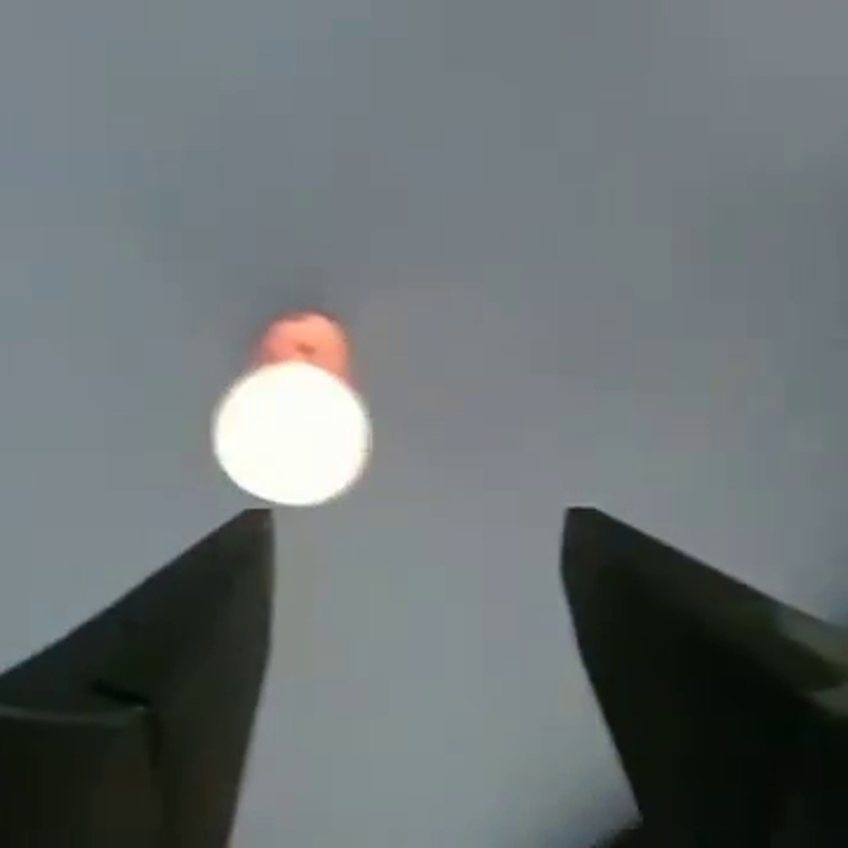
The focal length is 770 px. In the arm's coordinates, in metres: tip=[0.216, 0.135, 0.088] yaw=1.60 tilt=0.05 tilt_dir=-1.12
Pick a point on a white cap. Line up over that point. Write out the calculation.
White cap: at (293, 429)
Spot straight below the gripper: (422, 353)
Error right in the picture ≈ -0.026 m
Error up in the picture ≈ 0.004 m
Picture right, in the arm's axes = (cos(yaw), sin(yaw)) = (cos(1.60), sin(1.60)) = (-0.029, 1.000)
Picture up, in the arm's axes = (-sin(yaw), cos(yaw)) = (-1.000, -0.029)
Move = error right × picture right + error up × picture up = -0.026 × (-0.029, 1.000) + 0.004 × (-1.000, -0.029) = (-0.003, -0.026) m
Goal = tip + move = (0.216, 0.135) + (-0.003, -0.026) = (0.213, 0.109) m
Distance to move = √((-0.003)² + (-0.026)²) = 0.026 m
Lined up before the move (within 0.02 m)? 0.026 ≥ 0.02, so no
